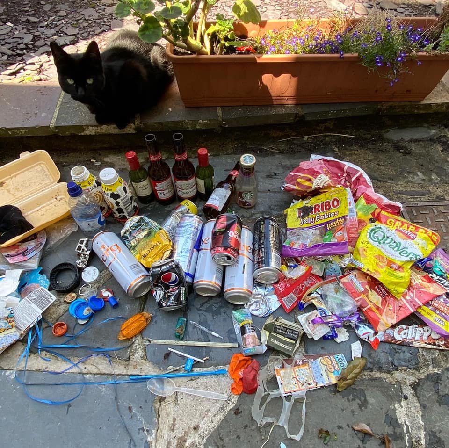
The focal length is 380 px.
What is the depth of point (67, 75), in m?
0.874
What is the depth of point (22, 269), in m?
0.884
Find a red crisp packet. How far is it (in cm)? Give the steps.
Pixel: (385, 300)
Endpoints: (351, 296), (443, 292)
Apparent span = sqrt((443 - 351)**2 + (296 - 292)**2) = 92 px
True span ~ 19.7 cm
Depth = focal length * true span / apparent span = 380 * 19.7 / 92 = 81.4 cm
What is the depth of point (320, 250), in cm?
85.5
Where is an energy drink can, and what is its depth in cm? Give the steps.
Pixel: (207, 266)
Endpoints: (207, 222), (207, 296)
Apparent span = 296 - 222 = 74 px
True span ~ 15.8 cm
Depth = focal length * true span / apparent span = 380 * 15.8 / 74 = 81.1 cm
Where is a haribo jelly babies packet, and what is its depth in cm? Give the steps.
Pixel: (317, 225)
Endpoints: (287, 256), (346, 194)
Apparent span = sqrt((346 - 287)**2 + (256 - 194)**2) = 86 px
True span ~ 19.9 cm
Depth = focal length * true span / apparent span = 380 * 19.9 / 86 = 87.9 cm
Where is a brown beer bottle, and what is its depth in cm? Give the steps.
Pixel: (159, 173)
Endpoints: (148, 133), (167, 204)
Apparent span = sqrt((167 - 148)**2 + (204 - 133)**2) = 73 px
True span ~ 17.6 cm
Depth = focal length * true span / apparent span = 380 * 17.6 / 73 = 91.6 cm
